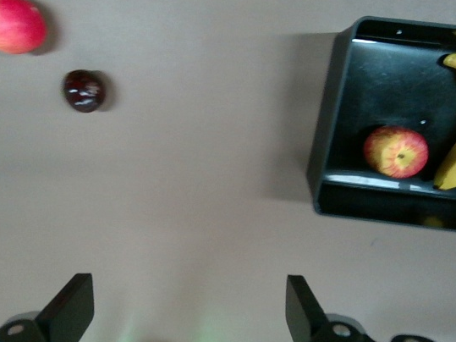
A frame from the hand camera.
Question: How far apart are the red fruit at pixel [10, 23] and the apple at pixel [397, 151] in real space, point to point? Reply in plain English.
Answer: The distance separating the red fruit at pixel [10, 23] and the apple at pixel [397, 151] is roughly 529 millimeters.

Question: The dark fruit at pixel [84, 91] less wide than 41 millimeters? (Y/N)
Answer: N

Question: depth of the dark fruit at pixel [84, 91]
Reply in plain English.
Answer: The scene depth at the dark fruit at pixel [84, 91] is 454 millimeters.

